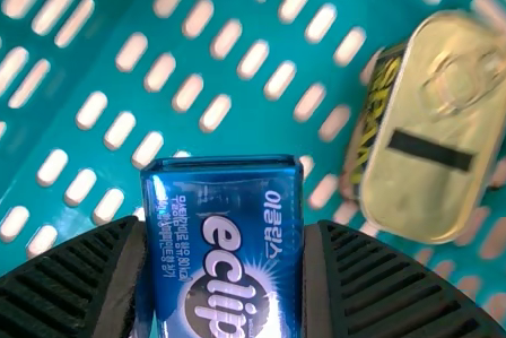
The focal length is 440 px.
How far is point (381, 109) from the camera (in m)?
0.205
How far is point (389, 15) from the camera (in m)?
0.241
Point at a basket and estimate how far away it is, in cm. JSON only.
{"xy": [69, 57], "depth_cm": 20.7}
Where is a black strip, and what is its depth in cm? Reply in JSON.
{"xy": [412, 145], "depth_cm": 20.3}
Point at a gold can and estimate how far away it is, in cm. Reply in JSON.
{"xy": [435, 114], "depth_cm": 20.2}
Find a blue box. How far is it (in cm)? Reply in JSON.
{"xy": [225, 224], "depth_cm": 10.9}
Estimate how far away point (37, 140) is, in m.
0.228
